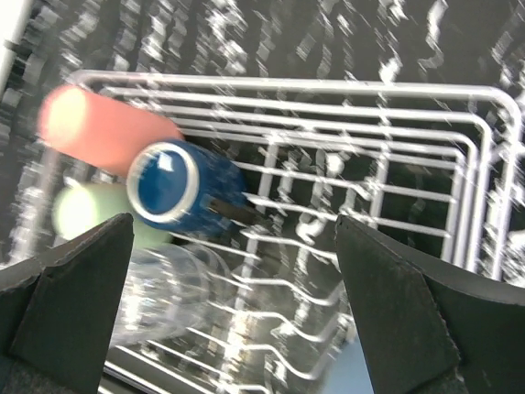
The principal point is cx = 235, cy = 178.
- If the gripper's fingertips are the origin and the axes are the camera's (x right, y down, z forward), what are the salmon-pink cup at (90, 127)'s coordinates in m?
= (-0.127, -0.064, 0.169)
